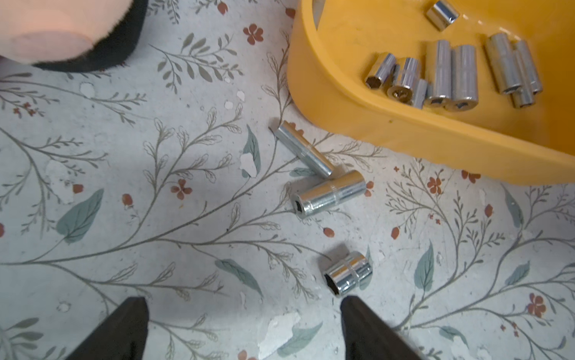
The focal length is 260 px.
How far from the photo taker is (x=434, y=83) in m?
0.214

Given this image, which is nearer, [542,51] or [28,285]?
[28,285]

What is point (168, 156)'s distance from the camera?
15.6 cm

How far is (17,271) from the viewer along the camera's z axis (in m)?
0.122

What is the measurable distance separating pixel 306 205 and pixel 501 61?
209mm

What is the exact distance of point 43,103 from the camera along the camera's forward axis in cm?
13.8

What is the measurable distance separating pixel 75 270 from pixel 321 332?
0.481 ft

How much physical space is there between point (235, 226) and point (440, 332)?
148 mm

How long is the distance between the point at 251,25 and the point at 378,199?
0.501 feet

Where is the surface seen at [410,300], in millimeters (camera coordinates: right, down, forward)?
(78, 73, 187)

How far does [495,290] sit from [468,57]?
0.162 meters

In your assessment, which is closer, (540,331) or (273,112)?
(273,112)

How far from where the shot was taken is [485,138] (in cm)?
14.6

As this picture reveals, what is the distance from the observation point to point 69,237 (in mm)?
132

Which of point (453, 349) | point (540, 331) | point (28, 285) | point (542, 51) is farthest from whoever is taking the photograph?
point (542, 51)

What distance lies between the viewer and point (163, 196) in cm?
15.2

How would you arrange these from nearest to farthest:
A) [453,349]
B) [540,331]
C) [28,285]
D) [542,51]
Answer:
[28,285], [453,349], [540,331], [542,51]

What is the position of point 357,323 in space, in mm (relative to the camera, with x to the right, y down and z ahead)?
(20, 41, 86)

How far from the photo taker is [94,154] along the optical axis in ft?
0.469

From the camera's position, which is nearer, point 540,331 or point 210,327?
point 210,327

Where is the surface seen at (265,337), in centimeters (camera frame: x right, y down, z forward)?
(-1.4, 8.6, 15.6)

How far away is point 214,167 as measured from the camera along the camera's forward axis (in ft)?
0.538

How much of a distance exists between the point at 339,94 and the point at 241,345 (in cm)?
14.2
